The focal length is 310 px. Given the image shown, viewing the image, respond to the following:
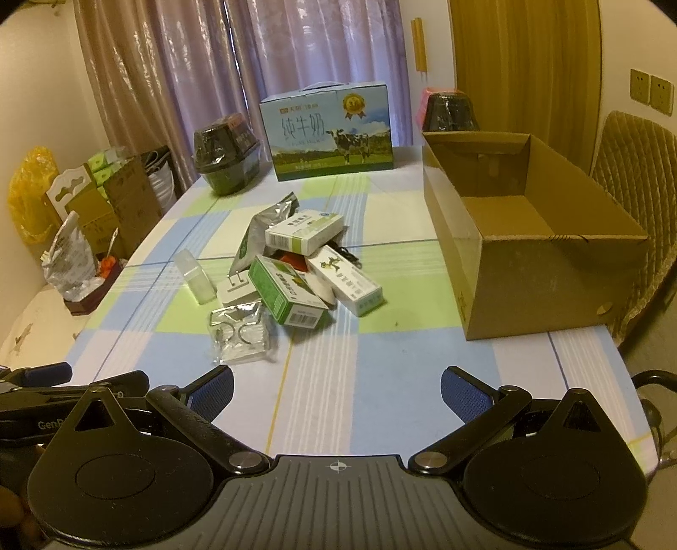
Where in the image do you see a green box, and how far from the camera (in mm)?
[288, 292], 345 mm

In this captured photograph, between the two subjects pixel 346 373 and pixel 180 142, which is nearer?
pixel 346 373

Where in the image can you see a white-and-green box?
(303,231)

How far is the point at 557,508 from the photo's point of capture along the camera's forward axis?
3.6 centimetres

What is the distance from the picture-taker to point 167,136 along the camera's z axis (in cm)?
146.4

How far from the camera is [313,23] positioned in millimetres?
1121

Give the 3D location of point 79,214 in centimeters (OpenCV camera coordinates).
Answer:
(-112.1, -33.6, 101.3)

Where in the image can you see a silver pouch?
(262, 237)

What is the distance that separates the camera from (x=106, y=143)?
148.2 centimetres

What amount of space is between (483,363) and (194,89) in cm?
179.8

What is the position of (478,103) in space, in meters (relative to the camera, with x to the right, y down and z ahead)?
(0.384, -0.511, 0.685)

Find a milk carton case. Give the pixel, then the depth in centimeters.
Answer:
(330, 131), 62.8 centimeters

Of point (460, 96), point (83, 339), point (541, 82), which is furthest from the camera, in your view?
point (541, 82)

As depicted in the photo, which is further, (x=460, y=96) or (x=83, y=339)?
(x=460, y=96)

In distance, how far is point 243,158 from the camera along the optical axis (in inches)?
26.65

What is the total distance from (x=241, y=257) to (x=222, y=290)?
0.076 m

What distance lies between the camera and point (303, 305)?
33.9 cm

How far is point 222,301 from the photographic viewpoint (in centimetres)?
39.4

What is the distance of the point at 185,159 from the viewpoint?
5.108 feet

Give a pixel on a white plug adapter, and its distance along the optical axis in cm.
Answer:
(237,292), 40.1 cm

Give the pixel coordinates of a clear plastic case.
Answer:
[197,275]

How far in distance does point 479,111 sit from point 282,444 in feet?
2.909

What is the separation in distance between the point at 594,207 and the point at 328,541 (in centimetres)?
46.2
